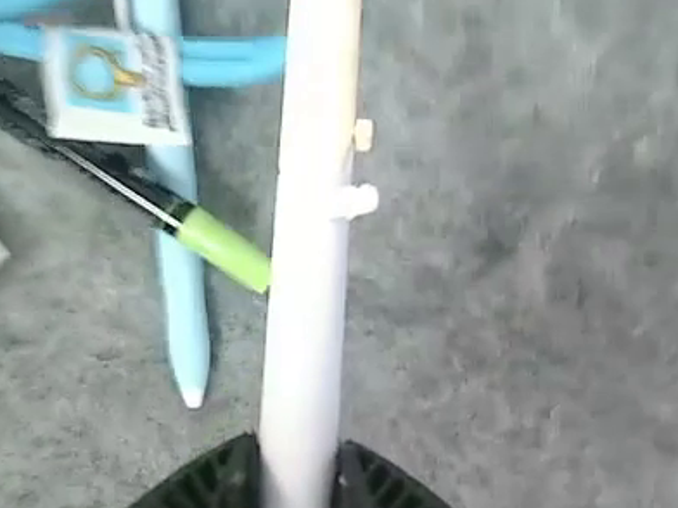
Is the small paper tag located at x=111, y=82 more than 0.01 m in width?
yes
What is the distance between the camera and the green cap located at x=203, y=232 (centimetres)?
approx. 18.7 cm
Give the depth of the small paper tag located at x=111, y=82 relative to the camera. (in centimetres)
approx. 17.5 cm
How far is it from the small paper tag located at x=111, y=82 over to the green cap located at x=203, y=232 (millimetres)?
approx. 39 mm
